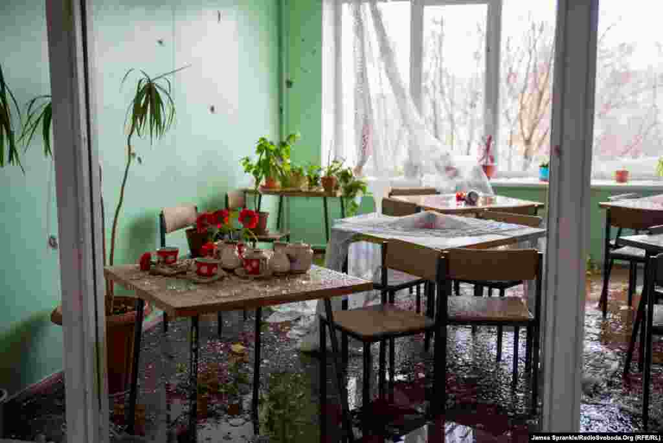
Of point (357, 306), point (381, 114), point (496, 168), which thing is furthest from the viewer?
point (496, 168)

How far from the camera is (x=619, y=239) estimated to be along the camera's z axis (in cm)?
365

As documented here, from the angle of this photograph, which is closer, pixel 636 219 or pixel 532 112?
pixel 636 219

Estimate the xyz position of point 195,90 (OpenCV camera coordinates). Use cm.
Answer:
(-95, -92, 487)

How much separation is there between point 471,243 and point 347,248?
2.11ft

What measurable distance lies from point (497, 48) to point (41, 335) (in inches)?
191

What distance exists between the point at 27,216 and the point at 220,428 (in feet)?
4.30

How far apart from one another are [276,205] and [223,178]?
54.3 inches

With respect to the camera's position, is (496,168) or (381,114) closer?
(381,114)

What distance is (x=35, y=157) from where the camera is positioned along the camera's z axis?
3.17 meters

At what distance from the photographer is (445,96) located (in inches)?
261

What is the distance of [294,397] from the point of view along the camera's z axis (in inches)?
122

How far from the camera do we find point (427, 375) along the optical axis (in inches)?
135

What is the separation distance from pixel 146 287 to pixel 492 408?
1561mm

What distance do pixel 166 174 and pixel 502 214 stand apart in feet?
6.97

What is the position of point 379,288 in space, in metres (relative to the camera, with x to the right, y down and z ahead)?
(0.24, 0.34, 3.52)

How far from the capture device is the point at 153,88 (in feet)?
11.1

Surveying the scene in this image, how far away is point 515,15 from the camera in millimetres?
6367

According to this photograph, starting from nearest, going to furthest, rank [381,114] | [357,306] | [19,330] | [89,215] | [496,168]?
1. [89,215]
2. [19,330]
3. [357,306]
4. [381,114]
5. [496,168]

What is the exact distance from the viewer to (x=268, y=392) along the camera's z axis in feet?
10.4

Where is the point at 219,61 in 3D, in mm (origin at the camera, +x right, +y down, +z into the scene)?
(-848, -1211, 5289)

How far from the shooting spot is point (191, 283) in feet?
7.98

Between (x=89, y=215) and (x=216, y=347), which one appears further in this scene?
(x=216, y=347)
